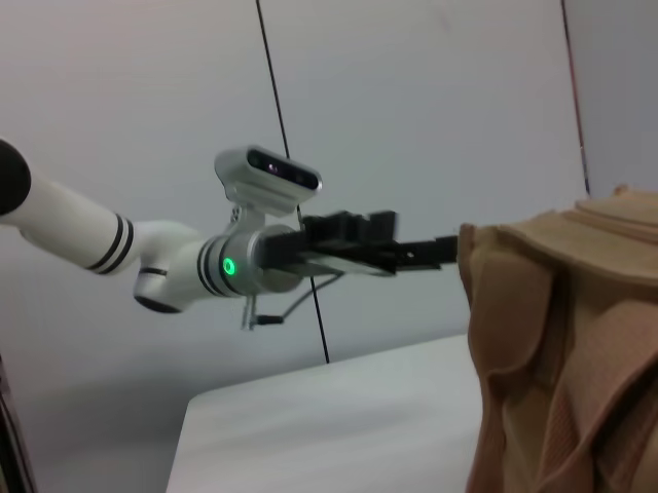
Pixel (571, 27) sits 84.5 cm from the camera.
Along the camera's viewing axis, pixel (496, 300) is 31.9 cm out.
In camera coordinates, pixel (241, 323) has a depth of 85.4 cm.
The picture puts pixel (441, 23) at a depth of 83.3 cm.
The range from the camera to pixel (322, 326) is 87.2 cm.
